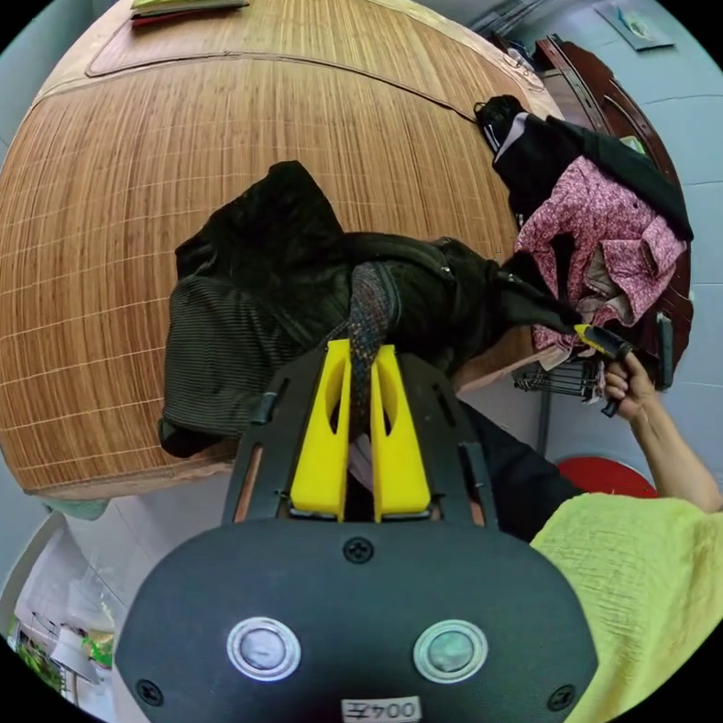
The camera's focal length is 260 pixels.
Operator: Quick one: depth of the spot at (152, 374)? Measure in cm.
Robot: ~29.2 cm
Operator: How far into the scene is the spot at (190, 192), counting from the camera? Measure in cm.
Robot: ~29.0 cm
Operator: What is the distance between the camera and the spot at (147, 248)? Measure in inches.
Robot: ~10.7 in
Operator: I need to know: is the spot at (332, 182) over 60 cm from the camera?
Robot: Nope
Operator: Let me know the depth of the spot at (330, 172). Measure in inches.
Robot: ~15.1 in
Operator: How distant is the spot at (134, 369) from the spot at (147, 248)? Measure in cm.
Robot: ~17.5 cm
